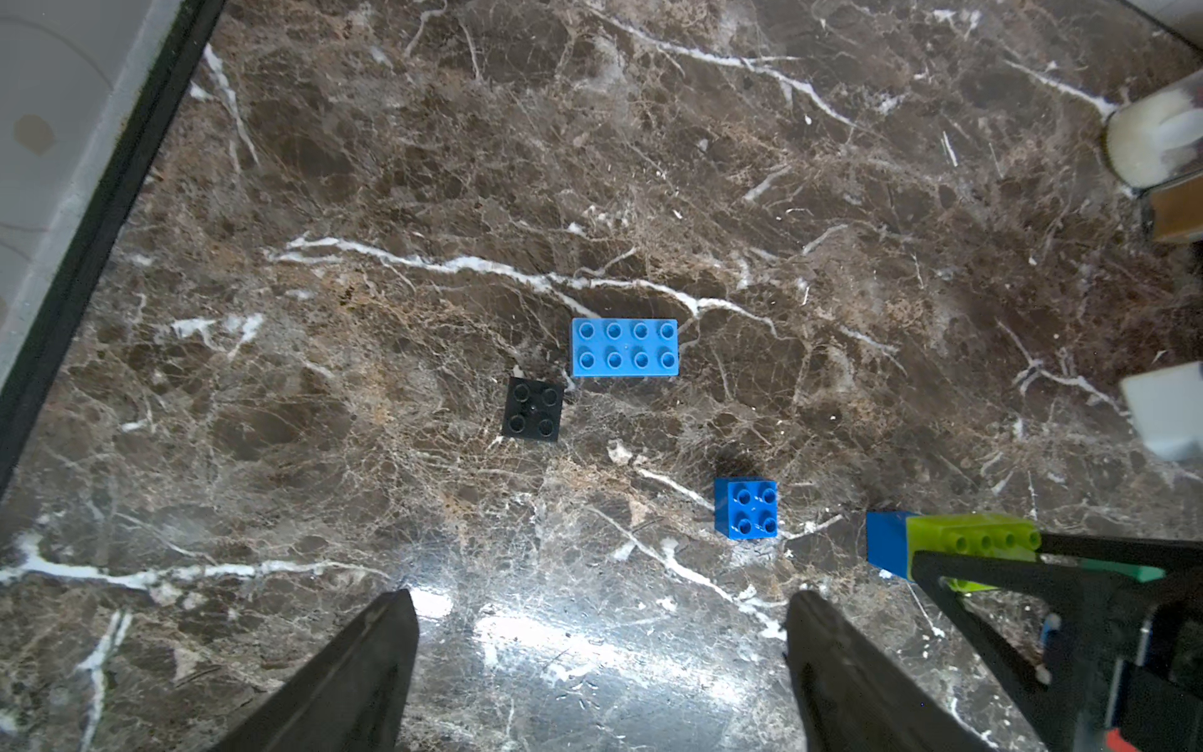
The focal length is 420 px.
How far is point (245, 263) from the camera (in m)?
0.24
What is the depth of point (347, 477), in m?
0.24
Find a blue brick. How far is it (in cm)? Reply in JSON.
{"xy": [616, 346], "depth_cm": 24.6}
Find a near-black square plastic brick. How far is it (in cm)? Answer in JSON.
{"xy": [532, 398], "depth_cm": 23.7}
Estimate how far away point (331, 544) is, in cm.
23.4
